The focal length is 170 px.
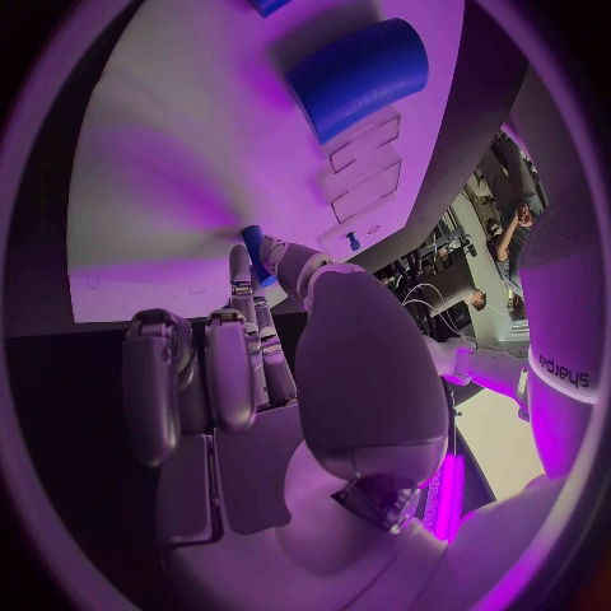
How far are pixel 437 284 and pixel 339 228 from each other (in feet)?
5.006

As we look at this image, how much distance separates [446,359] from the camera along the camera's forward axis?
0.367 m

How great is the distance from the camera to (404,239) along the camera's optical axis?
1.395ft

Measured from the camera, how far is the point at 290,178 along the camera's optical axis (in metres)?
0.116

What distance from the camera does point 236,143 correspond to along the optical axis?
75 mm

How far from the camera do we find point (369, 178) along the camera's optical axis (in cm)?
12.0

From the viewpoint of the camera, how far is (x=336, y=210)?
0.141 m

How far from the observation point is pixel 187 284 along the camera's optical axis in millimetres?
170

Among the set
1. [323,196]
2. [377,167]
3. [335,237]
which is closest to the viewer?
[377,167]

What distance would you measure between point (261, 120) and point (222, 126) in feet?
0.069

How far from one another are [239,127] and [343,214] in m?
0.109

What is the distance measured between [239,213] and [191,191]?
43 millimetres

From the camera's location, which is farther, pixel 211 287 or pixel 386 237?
pixel 386 237

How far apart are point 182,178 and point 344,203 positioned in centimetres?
12.2

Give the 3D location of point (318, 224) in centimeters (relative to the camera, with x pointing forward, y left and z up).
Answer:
(19.0, -1.9, 7.4)

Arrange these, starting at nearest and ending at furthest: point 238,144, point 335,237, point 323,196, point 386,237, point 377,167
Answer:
point 238,144 < point 377,167 < point 323,196 < point 335,237 < point 386,237

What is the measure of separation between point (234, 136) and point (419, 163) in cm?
19.1

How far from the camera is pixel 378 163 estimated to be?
0.351 ft

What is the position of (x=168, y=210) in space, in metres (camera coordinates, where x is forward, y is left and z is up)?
(0.086, 0.088, 0.049)

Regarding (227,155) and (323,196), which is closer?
(227,155)

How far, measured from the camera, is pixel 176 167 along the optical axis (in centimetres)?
6.7

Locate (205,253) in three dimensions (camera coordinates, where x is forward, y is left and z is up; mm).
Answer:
(145, 91, 38)

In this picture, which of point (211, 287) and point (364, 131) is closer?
point (364, 131)
